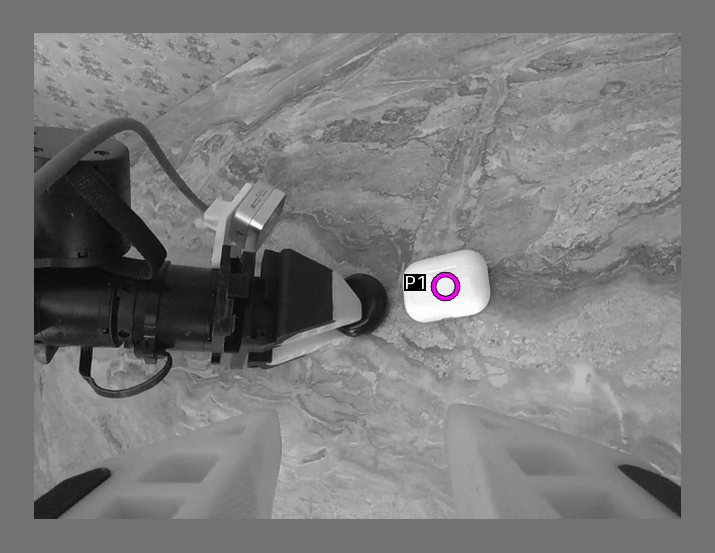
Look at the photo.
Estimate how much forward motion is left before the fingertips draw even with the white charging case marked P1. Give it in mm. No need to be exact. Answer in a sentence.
Along the gripper's pointing direction, the white charging case marked P1 lies ahead of the fingertips by 163 mm.
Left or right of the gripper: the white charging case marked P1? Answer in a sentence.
The white charging case marked P1 lies to the gripper's right.
